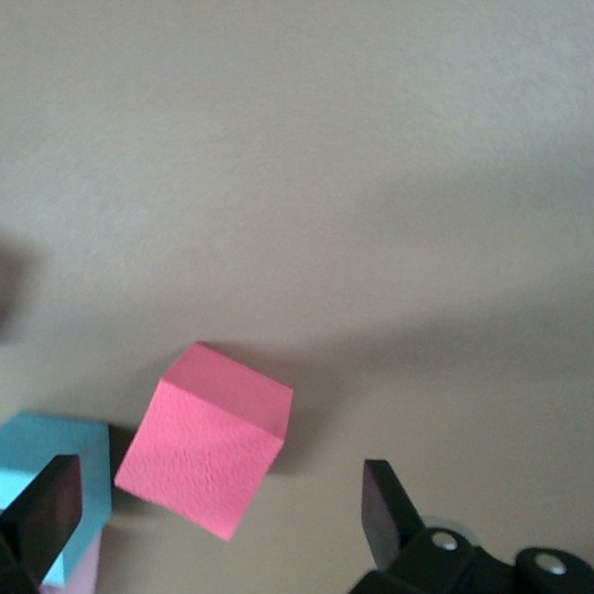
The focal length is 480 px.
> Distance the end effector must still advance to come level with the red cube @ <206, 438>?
That'd be 44 mm.
